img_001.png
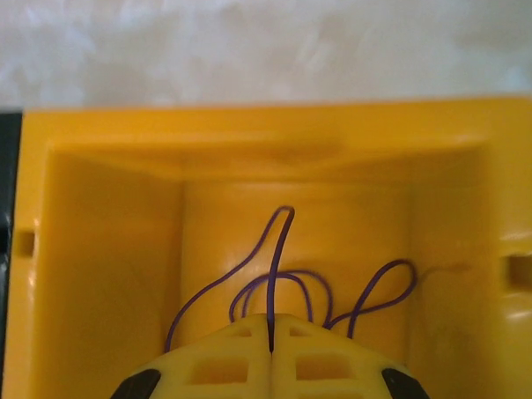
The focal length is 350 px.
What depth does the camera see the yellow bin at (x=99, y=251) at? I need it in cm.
10.3 centimeters.
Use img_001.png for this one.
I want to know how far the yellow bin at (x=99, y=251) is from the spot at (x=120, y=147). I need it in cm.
3.7 centimeters.
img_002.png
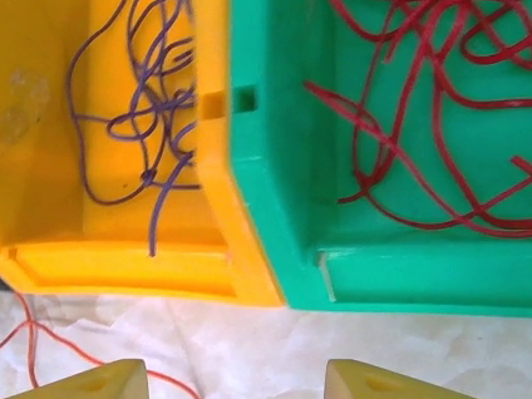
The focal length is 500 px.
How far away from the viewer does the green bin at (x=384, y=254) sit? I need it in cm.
13.9 centimeters.
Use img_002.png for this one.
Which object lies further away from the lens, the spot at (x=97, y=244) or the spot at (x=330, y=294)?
The spot at (x=97, y=244).
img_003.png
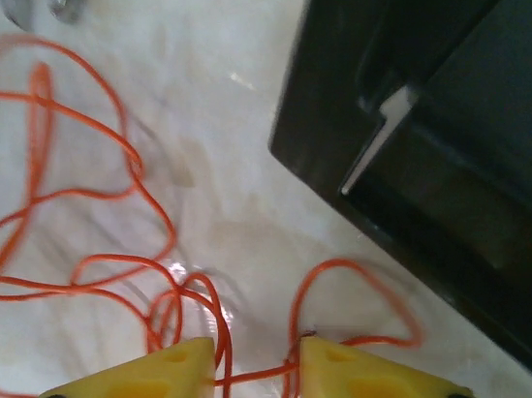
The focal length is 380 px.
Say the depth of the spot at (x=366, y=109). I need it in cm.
5.0 centimeters.
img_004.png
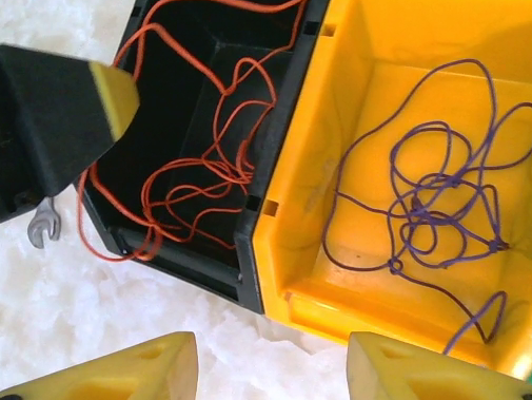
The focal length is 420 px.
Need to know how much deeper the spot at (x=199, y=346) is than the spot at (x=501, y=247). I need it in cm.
7.2 centimeters.
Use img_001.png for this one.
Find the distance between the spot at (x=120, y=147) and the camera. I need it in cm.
8.4 centimeters.
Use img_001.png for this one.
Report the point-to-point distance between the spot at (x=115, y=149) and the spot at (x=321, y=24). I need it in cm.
11.4 centimeters.
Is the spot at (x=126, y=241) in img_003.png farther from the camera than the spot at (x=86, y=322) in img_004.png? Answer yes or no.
No.
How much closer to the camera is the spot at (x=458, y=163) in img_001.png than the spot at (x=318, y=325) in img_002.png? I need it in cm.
11.4 centimeters.
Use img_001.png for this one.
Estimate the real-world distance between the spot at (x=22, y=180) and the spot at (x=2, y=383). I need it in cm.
5.1 centimeters.
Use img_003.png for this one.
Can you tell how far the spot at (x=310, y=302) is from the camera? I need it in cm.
9.6 centimeters.
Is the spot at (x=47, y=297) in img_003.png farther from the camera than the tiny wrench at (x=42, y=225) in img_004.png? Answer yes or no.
No.
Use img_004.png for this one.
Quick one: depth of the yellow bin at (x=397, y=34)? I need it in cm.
22.4 centimeters.
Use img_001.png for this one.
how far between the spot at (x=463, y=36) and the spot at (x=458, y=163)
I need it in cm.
9.6 centimeters.
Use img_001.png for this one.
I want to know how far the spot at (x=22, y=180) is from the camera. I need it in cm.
8.8 centimeters.
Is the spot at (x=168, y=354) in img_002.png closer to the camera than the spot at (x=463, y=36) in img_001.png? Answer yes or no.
No.
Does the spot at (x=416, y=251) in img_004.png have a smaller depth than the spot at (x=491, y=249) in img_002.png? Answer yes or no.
No.
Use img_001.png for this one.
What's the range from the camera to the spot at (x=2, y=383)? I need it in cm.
8.6 centimeters.
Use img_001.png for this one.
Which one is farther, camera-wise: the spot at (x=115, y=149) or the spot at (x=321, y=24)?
The spot at (x=321, y=24).
